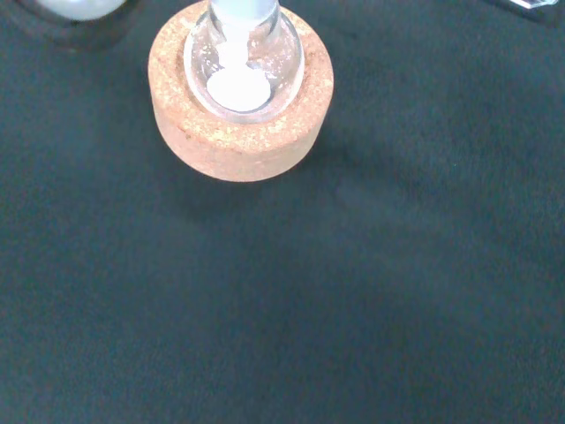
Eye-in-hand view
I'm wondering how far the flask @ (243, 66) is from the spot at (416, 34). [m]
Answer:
0.119
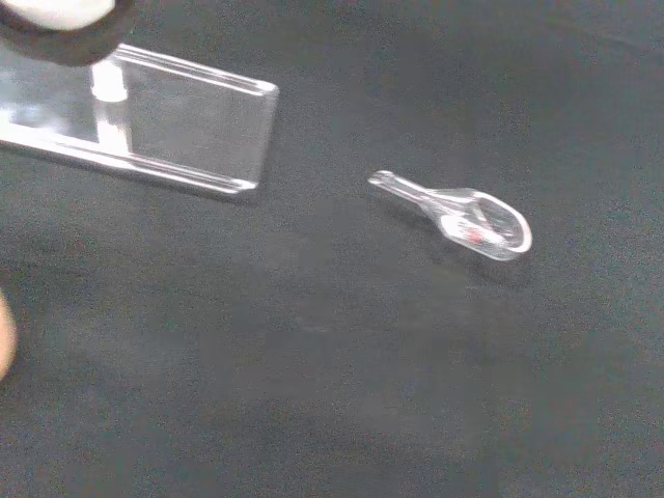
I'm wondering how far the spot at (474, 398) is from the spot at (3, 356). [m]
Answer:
0.242
